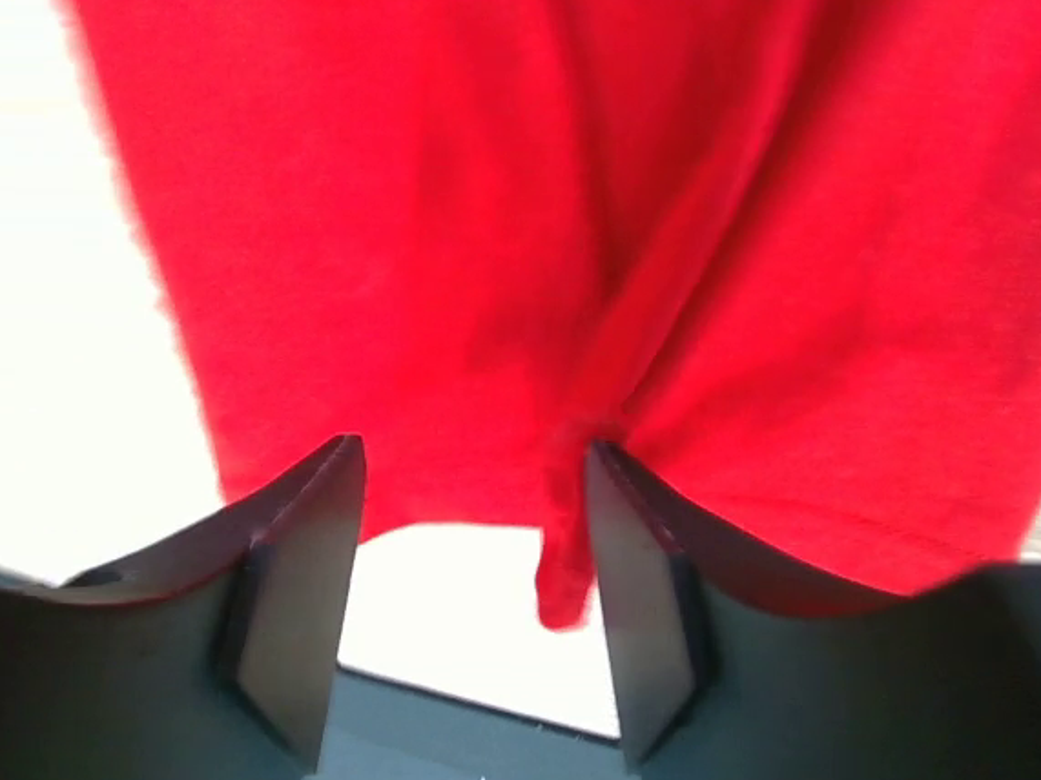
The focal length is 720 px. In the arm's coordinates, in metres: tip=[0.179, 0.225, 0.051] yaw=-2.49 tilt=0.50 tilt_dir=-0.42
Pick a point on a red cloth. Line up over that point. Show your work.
Red cloth: at (706, 197)
Where the gripper would land: (509, 382)
Offset right in the image ~ 0.041 m
Offset up in the image ~ 0.050 m
Image right, in the arm's axes = (cos(yaw), sin(yaw)) = (cos(-2.49), sin(-2.49)) = (-0.795, -0.606)
Image up, in the arm's axes = (-sin(yaw), cos(yaw)) = (0.606, -0.795)
Move = offset right * image right + offset up * image up = 0.041 * (-0.795, -0.606) + 0.050 * (0.606, -0.795) = (-0.002, -0.065) m
Goal = tip + move = (0.179, 0.225) + (-0.002, -0.065) = (0.177, 0.160) m
Distance to move = sqrt((-0.002)**2 + (-0.065)**2) = 0.065 m
Lined up before the move (within 0.02 m)? 0.065 >= 0.02, so no
